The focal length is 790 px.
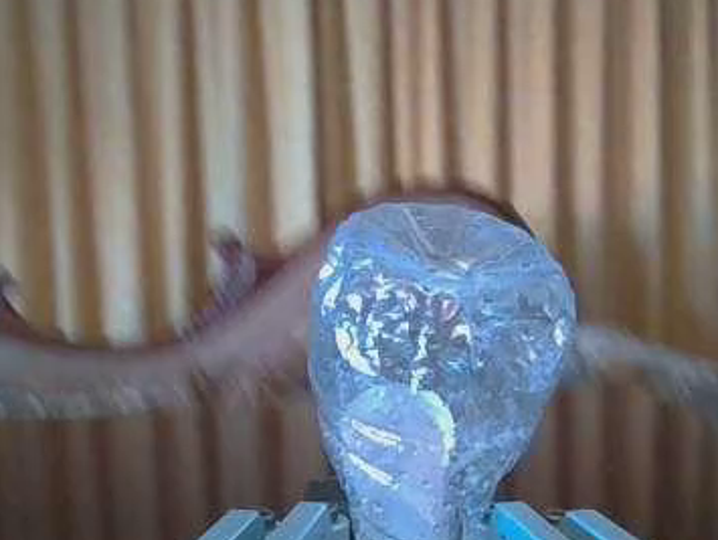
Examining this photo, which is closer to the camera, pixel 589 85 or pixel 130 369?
pixel 130 369

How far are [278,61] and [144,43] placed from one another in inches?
16.04

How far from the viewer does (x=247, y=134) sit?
2.48 meters

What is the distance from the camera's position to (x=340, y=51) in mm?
2519

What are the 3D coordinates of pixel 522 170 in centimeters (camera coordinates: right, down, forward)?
(53.2, -32.0, 258.8)

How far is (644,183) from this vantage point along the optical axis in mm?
2615

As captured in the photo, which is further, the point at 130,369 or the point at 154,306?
the point at 154,306

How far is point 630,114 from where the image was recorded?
8.565ft

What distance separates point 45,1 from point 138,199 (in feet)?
2.12

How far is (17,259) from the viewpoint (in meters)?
2.42

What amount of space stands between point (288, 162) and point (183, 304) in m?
0.55

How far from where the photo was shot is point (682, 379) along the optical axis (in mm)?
1208

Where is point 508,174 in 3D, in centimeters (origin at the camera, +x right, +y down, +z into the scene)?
(48.8, -30.8, 259.7)

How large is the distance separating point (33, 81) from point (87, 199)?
0.38m

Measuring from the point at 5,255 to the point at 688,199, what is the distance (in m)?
2.20

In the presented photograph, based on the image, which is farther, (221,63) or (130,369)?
(221,63)

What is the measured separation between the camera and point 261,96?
2480 millimetres

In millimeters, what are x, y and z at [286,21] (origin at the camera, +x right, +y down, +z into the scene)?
(-220, -757, 2457)

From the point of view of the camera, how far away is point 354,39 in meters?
2.52

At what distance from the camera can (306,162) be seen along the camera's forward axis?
2452 millimetres

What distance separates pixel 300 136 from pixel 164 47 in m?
0.49
